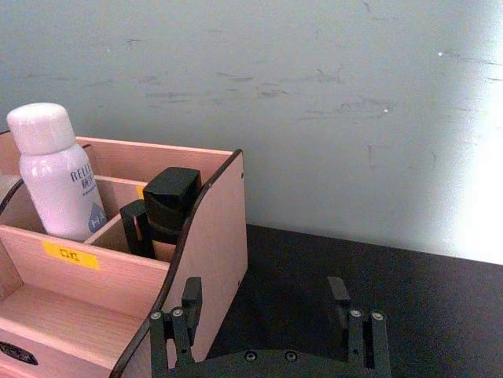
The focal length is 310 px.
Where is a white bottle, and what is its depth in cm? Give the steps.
Pixel: (55, 167)
Endpoints: (26, 105), (86, 238)
Span in pixels = sqrt((86 - 26)**2 + (238 - 105)**2) = 146 px
Real span ~ 10.2 cm
Distance = focal length * real span / span in pixels = 310 * 10.2 / 146 = 21.7 cm
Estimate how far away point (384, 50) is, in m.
0.28
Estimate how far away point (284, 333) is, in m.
0.27
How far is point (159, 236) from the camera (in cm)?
21.1
